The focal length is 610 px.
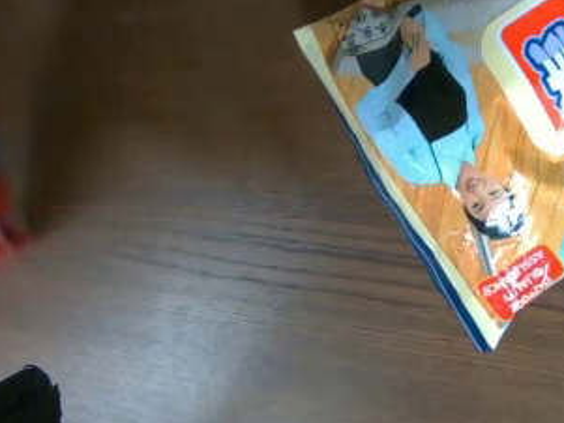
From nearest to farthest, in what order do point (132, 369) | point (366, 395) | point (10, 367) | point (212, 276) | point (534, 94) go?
point (534, 94), point (366, 395), point (212, 276), point (132, 369), point (10, 367)

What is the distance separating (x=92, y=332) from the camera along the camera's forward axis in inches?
16.20

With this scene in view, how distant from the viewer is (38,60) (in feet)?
1.245

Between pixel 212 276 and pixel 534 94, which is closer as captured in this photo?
pixel 534 94

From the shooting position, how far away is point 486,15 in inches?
6.75

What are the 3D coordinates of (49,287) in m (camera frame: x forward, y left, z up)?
(0.427, 0.153, -0.050)

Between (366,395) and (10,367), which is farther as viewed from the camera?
(10,367)

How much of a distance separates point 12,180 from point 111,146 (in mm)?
103

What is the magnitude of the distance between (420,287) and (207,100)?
142mm

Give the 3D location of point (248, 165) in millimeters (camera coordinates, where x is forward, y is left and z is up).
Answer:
(307, 16, 23)

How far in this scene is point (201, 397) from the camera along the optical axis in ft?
1.206

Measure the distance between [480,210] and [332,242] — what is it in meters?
0.112

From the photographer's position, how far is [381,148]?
7.78 inches

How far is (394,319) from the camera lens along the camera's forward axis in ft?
0.918

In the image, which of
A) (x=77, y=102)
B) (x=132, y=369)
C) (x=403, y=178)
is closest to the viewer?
(x=403, y=178)

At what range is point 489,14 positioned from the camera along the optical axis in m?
0.171

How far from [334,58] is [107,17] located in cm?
18.2

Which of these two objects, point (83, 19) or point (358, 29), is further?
point (83, 19)

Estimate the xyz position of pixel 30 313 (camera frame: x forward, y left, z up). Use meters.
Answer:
(0.447, 0.173, -0.071)

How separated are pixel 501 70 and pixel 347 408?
0.650ft

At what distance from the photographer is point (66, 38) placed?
14.19 inches

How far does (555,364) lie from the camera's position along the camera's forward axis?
0.241 meters

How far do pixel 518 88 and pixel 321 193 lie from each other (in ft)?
0.423
